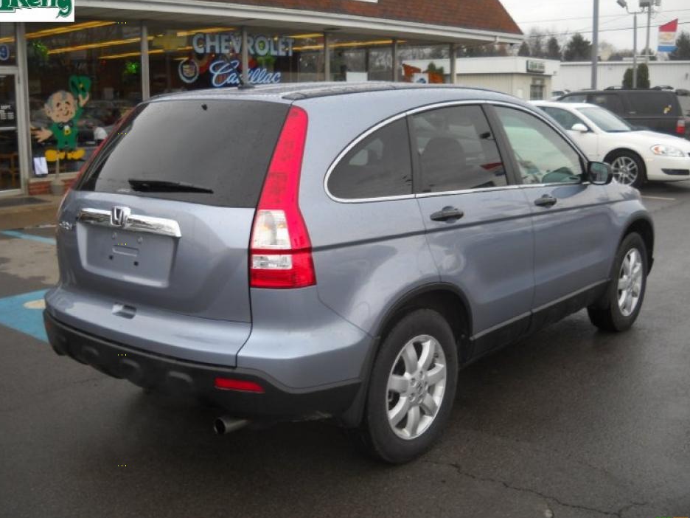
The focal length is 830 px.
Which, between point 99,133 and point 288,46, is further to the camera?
point 288,46

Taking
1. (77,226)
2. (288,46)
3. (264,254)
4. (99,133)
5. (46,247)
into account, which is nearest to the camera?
(264,254)

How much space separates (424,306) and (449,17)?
17351mm

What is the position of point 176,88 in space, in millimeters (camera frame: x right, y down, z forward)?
(-3304, -3346, 16349)

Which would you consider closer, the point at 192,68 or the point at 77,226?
the point at 77,226

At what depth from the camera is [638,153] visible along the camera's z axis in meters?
15.4

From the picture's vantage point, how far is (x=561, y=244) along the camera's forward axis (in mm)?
5243

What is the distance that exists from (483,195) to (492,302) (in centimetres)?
60

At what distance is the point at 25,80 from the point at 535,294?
11532 mm

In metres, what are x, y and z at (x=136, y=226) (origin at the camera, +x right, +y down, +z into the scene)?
(-0.96, -0.15, 3.85)

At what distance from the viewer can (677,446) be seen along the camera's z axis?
4.38 m

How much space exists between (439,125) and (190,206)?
153 cm

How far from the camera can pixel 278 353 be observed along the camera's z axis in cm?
348

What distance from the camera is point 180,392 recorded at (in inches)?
143

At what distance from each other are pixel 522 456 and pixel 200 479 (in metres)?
1.63

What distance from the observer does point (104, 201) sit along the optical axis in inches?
161

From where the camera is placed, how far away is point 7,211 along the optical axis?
12.7 m

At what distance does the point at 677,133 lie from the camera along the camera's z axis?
19.6 m

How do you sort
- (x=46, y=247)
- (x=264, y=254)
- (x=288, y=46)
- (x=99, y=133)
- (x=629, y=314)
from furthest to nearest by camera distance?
(x=288, y=46) > (x=99, y=133) > (x=46, y=247) > (x=629, y=314) > (x=264, y=254)

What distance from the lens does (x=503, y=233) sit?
4.66m

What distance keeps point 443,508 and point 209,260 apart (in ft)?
4.98

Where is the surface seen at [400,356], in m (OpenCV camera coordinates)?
(0.27, 0.48, 4.04)

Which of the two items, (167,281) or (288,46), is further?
(288,46)
